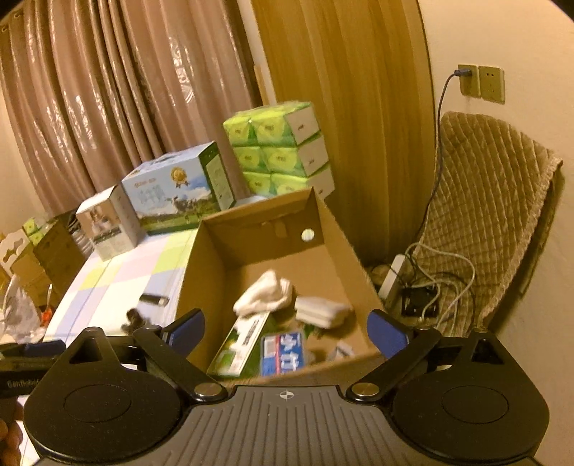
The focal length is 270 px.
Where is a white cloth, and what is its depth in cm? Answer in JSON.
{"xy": [269, 293], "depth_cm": 38.2}
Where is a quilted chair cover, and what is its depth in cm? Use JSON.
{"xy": [485, 208], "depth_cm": 52.6}
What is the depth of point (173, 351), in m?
0.074
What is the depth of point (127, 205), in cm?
72.1
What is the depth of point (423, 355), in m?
0.070
